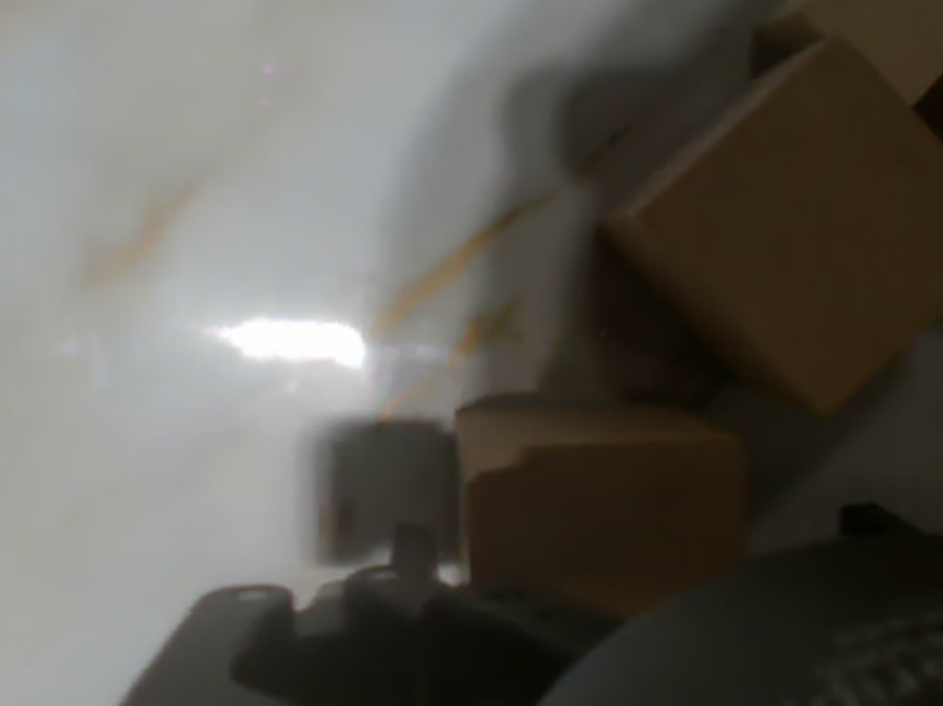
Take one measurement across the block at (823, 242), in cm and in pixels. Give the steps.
Real size ≈ 5.1 cm
Endpoints: (718, 126), (912, 339)
Size in pixels = sqrt((912 - 718)^2 + (339 - 126)^2) = 288 px
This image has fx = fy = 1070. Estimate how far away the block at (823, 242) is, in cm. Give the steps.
Depth = focal length * real size / size in pixels = 1070 * 5.1 / 288 = 18.9 cm
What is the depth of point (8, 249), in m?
0.23
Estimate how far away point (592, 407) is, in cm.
23.3
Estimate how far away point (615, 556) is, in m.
0.19
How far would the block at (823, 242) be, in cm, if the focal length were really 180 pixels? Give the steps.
Depth = focal length * real size / size in pixels = 180 * 5.1 / 288 = 3.2 cm
